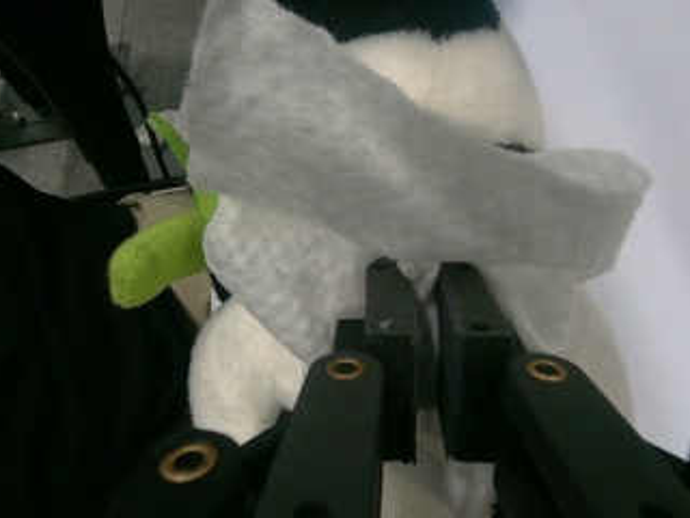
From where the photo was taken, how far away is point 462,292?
8.8cm

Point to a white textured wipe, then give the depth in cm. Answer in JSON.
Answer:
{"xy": [399, 203], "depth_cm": 9.5}

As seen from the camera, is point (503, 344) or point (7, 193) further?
point (7, 193)

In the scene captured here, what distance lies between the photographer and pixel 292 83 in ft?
0.273

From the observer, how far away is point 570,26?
0.308 meters

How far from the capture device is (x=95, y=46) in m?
0.439

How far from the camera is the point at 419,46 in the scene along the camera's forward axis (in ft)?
0.423

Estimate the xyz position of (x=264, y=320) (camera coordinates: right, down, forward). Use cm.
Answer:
(-1.7, 1.3, 10.3)

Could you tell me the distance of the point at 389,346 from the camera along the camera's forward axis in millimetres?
76

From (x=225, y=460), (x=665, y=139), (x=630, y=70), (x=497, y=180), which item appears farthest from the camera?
(x=630, y=70)

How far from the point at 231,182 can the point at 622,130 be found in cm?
25.8

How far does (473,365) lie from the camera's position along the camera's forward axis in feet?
0.244

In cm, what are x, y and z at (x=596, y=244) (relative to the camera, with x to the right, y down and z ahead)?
(5.4, -0.3, 9.8)

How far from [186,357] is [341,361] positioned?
0.308 metres

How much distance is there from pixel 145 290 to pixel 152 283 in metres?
0.012

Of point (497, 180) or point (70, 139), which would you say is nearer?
point (497, 180)

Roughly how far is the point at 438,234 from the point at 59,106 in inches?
20.31

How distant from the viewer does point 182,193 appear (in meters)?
0.428
